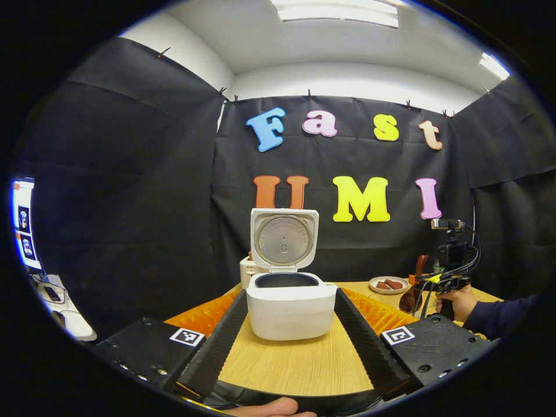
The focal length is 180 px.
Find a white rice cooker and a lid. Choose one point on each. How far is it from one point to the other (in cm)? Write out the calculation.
White rice cooker: at (290, 299), depth ≈ 35.2 cm
Lid: at (282, 226), depth ≈ 61.2 cm
Gap in the image plane ≈ 15.8 cm
Depth gap = 61.2 - 35.2 = 26.0 cm
Straight-line distance = √(gap in the image plane² + depth gap²) = √(15.8² + 26.0²) = 30.4 cm
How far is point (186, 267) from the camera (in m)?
0.811
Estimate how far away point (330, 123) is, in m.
1.077
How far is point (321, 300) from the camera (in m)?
0.359
